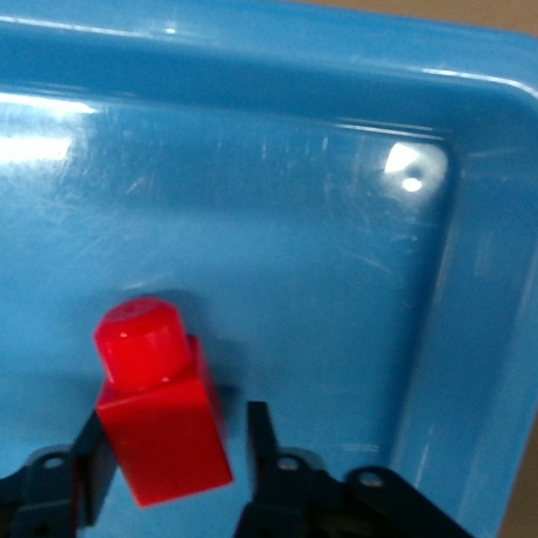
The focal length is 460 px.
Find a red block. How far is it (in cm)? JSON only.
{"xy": [157, 408], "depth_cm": 13.4}
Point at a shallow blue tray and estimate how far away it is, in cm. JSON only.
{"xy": [349, 187], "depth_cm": 14.8}
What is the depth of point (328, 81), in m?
0.12
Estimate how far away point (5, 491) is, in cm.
11.2
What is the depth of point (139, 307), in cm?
14.4
